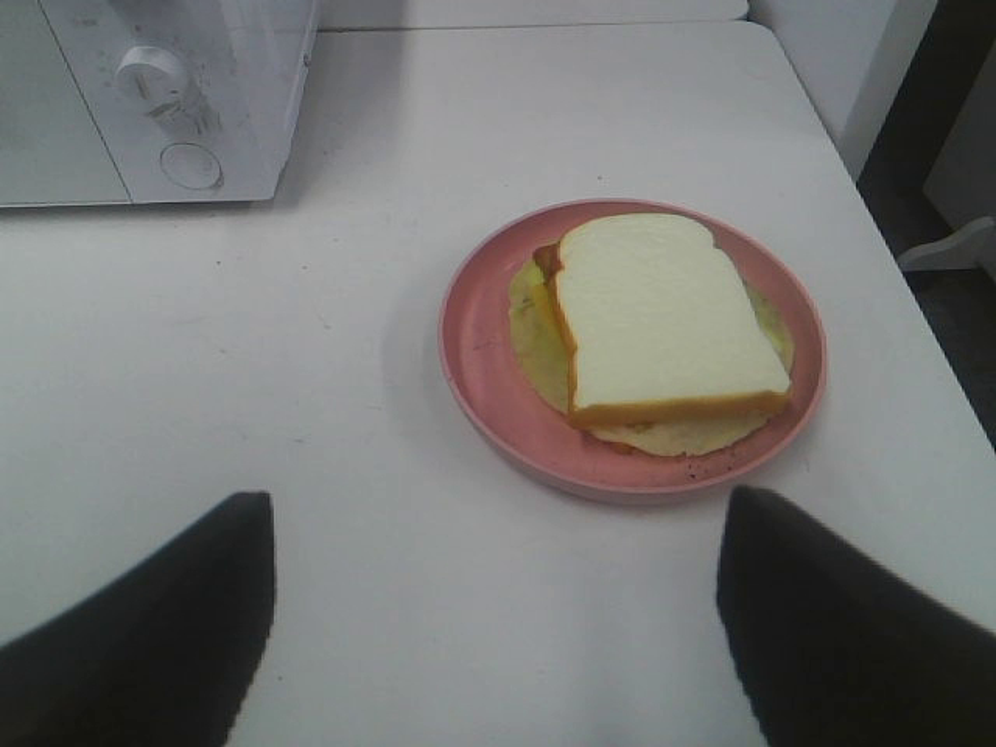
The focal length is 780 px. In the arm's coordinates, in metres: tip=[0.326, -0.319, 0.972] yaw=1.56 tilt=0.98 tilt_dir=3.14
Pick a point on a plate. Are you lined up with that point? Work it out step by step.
Plate: pixel (475, 366)
Spot straight below the gripper: below the image
Gap right in the image ≈ -0.007 m
Gap up in the image ≈ 0.201 m
Image right, in the arm's axes = (cos(yaw), sin(yaw)) = (cos(1.56), sin(1.56)) = (0.011, 1.000)
Image up, in the arm's axes = (-sin(yaw), cos(yaw)) = (-1.000, 0.011)
Move = gap right * image right + gap up * image up = -0.007 * (0.011, 1.000) + 0.201 * (-1.000, 0.011) = (-0.201, -0.005) m
New position = tip + move = (0.326, -0.319) + (-0.201, -0.005) = (0.125, -0.324) m
Distance to move = sqrt((-0.201)^2 + (-0.005)^2) = 0.201 m
Lined up (within 0.02 m)? 0.201 >= 0.02, so no
